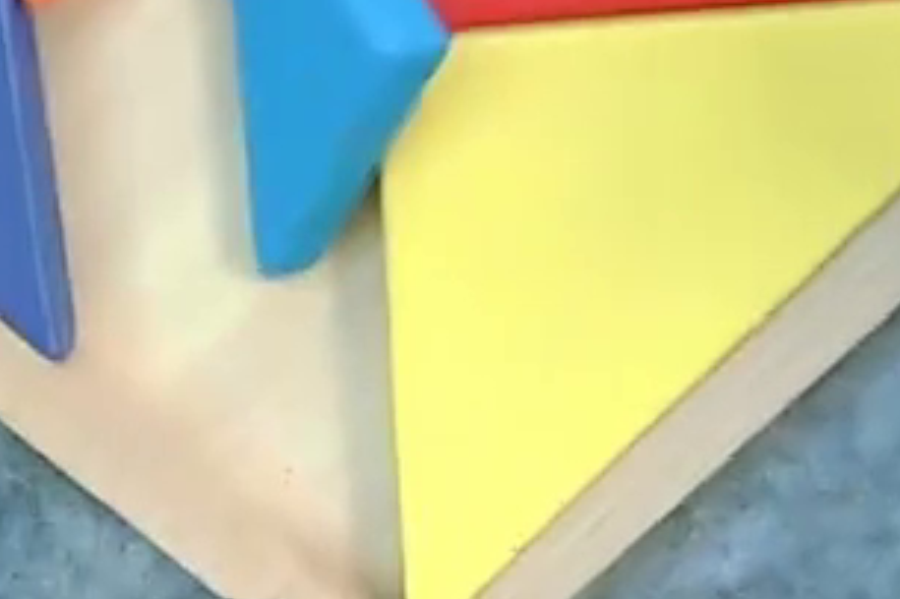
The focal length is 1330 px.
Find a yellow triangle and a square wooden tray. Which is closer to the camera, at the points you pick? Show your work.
Yellow triangle: at (612, 190), depth ≈ 13.7 cm
Square wooden tray: at (216, 405), depth ≈ 15.8 cm
Comparison: 13.7 < 15.8
Answer: yellow triangle
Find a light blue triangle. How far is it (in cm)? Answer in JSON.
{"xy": [343, 42], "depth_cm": 12.4}
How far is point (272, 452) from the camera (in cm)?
15.9
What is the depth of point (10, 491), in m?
0.167
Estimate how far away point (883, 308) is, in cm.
14.0
